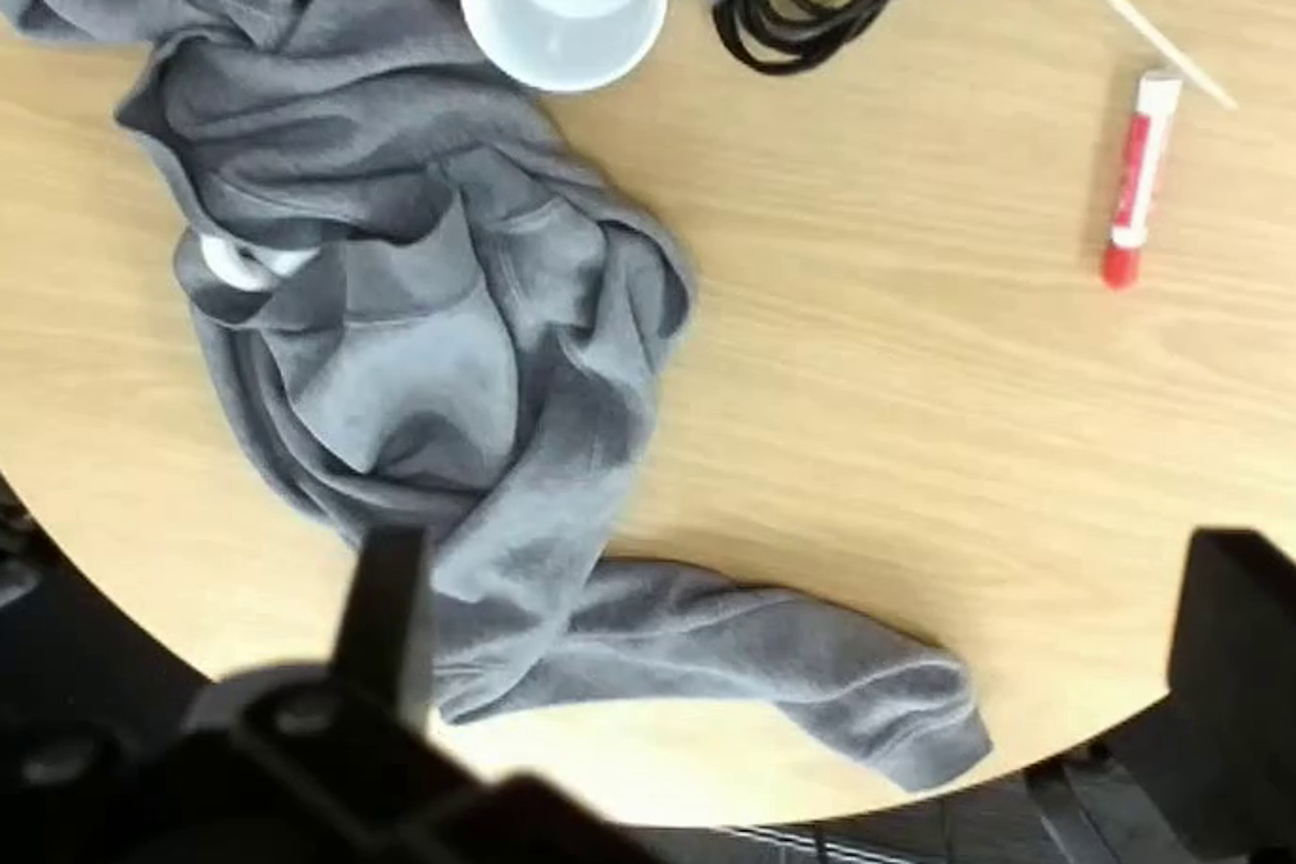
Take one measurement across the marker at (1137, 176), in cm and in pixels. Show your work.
Physical size ≈ 11.7 cm
Opposite edges: (1112, 287), (1161, 72)
Size in the image = sqrt((1161 - 1112)^2 + (287 - 72)^2) = 221 px
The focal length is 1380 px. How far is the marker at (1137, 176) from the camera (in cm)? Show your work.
Depth = focal length * physical size / size in the image = 1380 * 11.7 / 221 = 73.1 cm
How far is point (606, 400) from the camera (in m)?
0.769
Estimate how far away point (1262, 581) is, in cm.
14.3
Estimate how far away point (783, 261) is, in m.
0.785
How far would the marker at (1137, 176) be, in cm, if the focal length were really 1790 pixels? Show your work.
Depth = focal length * physical size / size in the image = 1790 * 11.7 / 221 = 94.8 cm
